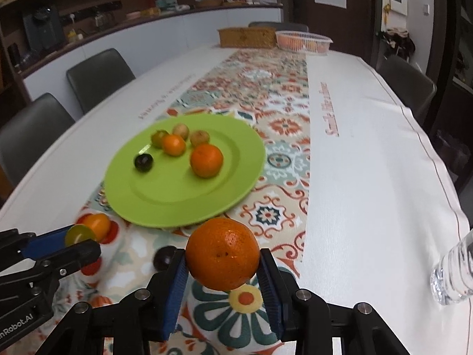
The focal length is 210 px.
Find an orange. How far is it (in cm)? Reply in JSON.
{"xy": [222, 255], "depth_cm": 10.3}
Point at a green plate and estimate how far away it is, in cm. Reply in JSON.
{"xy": [168, 196], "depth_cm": 24.9}
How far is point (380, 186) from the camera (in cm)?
22.9
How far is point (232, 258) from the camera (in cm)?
10.3
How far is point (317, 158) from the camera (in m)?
0.27
